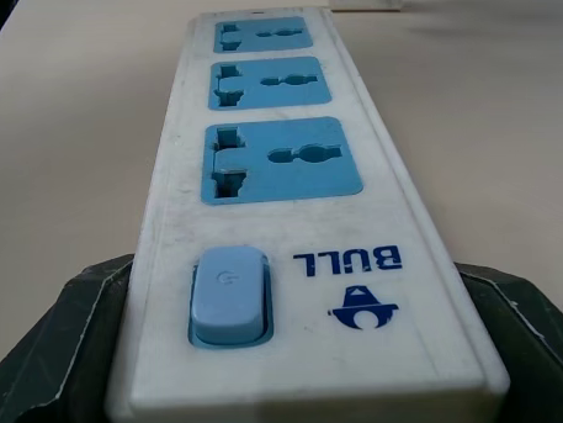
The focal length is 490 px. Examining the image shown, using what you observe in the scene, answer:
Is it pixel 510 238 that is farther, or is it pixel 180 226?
pixel 510 238

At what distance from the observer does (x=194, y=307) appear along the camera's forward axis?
0.218 ft

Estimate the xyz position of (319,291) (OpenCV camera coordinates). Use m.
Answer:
(0.006, 0.012, 0.074)

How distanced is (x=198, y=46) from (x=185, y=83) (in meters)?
0.028

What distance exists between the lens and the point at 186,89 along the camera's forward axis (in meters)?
0.133

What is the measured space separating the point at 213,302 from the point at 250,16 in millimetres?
142

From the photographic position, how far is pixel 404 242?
0.080 m

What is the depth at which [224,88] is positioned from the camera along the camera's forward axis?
13.2cm

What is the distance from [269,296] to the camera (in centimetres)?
7.3

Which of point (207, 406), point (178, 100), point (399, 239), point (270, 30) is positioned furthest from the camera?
point (270, 30)

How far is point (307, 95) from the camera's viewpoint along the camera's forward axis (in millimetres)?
126

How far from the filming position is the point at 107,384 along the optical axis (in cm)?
6.3

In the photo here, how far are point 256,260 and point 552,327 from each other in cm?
4.1

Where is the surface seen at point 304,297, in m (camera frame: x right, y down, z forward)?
(0.003, 0.013, 0.073)

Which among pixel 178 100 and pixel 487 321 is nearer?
pixel 487 321

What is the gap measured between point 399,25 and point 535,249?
188 mm

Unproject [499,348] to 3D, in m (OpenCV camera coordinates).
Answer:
(0.031, 0.019, 0.070)

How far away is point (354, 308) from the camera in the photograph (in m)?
0.071

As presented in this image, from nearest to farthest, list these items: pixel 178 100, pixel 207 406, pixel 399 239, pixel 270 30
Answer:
pixel 207 406
pixel 399 239
pixel 178 100
pixel 270 30

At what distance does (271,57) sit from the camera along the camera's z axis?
0.149 metres

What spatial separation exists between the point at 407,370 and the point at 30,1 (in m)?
0.413

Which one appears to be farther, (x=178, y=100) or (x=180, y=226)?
(x=178, y=100)
